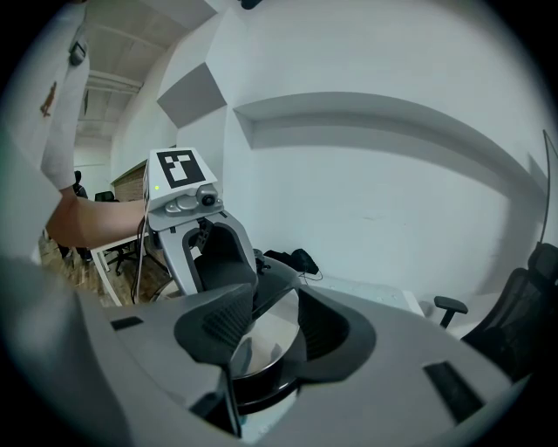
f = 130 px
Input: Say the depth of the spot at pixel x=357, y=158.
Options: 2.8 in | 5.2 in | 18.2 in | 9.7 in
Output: 18.2 in
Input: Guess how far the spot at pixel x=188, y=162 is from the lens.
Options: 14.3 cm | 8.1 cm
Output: 14.3 cm
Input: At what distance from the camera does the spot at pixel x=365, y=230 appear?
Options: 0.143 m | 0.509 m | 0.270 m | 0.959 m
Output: 0.509 m
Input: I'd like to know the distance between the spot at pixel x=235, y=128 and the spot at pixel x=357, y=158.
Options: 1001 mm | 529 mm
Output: 529 mm
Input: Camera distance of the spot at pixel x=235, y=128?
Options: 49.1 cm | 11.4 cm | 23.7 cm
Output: 49.1 cm
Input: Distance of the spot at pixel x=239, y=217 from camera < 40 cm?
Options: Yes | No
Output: No
